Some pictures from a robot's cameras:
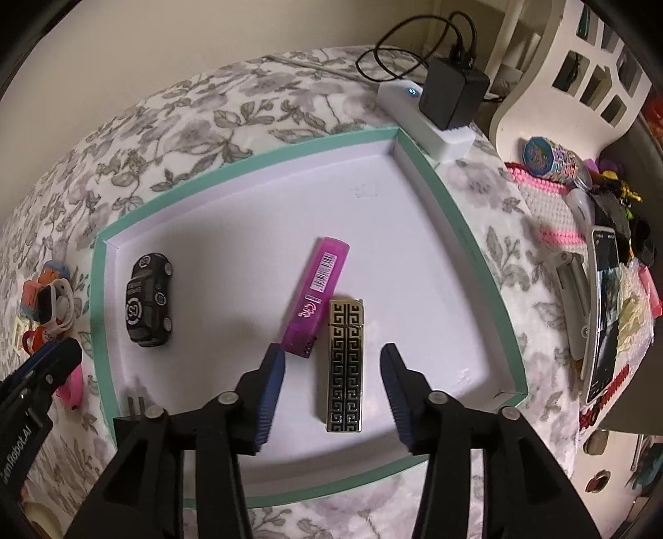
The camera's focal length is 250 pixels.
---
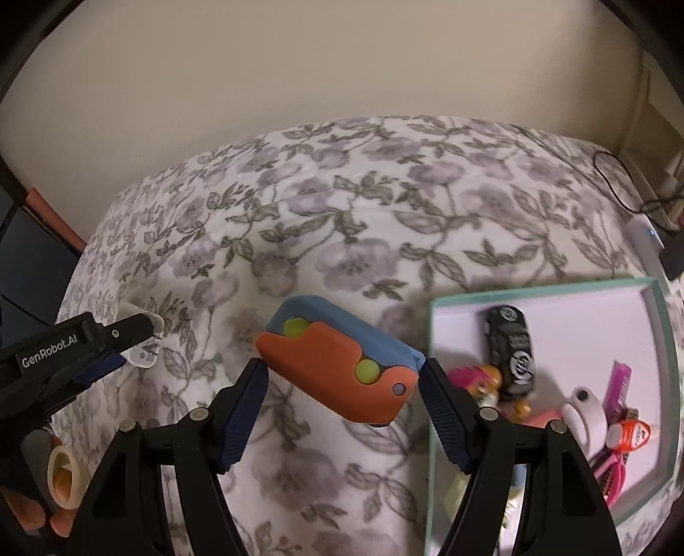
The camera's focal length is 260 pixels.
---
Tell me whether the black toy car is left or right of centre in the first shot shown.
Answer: left
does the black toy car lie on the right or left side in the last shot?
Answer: right
